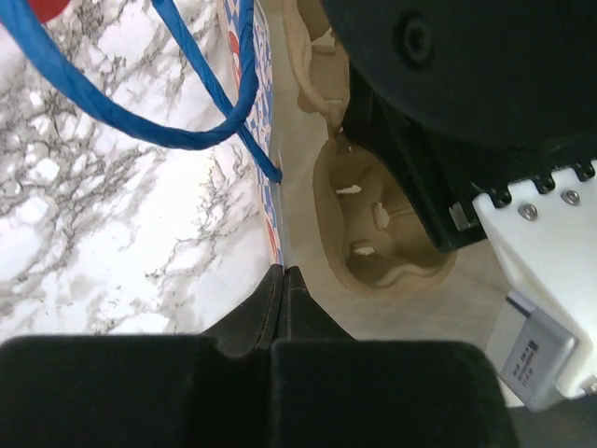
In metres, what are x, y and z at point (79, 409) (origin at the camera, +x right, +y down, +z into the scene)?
(-0.019, 0.015, 0.030)

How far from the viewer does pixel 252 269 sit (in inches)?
16.33

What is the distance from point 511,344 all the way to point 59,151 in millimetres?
417

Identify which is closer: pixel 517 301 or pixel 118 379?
pixel 118 379

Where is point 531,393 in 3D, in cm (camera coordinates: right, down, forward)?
(7.9, 5.6, 12.3)

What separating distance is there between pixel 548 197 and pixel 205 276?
35.1 cm

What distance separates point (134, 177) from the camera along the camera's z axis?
1.252ft

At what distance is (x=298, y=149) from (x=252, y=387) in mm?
346

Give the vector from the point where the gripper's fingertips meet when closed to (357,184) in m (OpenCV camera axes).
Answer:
(0.047, -0.050, 0.111)

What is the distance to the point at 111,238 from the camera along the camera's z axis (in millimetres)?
389

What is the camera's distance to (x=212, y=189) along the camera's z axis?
0.394 meters

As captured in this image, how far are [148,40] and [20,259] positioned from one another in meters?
0.263

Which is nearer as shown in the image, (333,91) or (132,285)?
(333,91)

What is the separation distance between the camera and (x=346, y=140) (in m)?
0.222

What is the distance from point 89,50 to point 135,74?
0.047 meters

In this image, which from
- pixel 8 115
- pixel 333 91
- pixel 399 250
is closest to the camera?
pixel 333 91

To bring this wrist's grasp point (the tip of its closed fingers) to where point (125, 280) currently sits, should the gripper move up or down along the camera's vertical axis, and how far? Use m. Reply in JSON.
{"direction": "down", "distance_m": 0.038}

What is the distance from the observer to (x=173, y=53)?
36.6cm

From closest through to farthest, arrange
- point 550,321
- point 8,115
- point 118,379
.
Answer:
point 118,379
point 550,321
point 8,115

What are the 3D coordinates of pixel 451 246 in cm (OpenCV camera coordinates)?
(5.5, 0.7, 13.3)

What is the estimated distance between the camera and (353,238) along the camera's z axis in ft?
0.864

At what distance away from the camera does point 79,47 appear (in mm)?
354

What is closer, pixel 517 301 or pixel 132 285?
pixel 517 301

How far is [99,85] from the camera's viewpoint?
36.2cm

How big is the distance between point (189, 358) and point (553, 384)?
0.128 m

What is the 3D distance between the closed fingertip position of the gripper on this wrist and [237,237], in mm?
265

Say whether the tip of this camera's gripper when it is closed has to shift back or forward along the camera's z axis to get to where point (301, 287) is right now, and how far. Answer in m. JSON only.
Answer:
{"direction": "back", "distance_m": 0.032}
